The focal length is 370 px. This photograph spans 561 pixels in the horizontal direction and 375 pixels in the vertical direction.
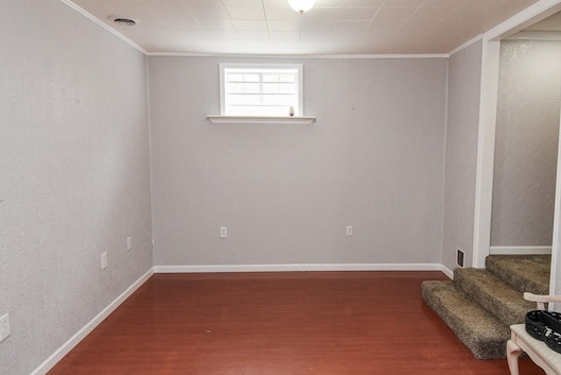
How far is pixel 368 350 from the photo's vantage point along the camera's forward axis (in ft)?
8.66

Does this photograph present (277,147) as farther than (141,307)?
Yes

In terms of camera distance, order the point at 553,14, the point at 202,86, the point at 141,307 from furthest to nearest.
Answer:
1. the point at 202,86
2. the point at 141,307
3. the point at 553,14

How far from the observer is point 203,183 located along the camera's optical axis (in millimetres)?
4295

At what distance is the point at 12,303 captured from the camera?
216 cm

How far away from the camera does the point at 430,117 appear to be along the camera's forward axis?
4145mm

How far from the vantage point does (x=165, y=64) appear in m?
4.16

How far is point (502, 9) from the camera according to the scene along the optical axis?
263cm

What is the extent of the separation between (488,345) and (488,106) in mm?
2036

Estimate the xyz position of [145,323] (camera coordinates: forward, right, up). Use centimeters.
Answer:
(316, -113, -115)

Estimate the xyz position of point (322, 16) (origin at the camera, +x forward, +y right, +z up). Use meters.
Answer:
(2.85, 0.34, 1.35)

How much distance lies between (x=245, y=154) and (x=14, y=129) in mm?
2379

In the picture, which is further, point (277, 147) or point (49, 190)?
point (277, 147)

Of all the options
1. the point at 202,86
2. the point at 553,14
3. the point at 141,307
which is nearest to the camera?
the point at 553,14

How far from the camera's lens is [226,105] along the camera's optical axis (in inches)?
167

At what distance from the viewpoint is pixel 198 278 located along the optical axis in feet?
13.8

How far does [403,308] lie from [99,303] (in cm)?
266

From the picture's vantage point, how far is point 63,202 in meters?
2.63

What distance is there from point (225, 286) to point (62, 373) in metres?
1.72

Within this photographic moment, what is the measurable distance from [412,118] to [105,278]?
3.55m

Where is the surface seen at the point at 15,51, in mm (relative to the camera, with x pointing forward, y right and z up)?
(2174, -1525, 784)

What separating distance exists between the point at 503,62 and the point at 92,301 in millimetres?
4155

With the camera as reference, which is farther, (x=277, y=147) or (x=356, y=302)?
(x=277, y=147)
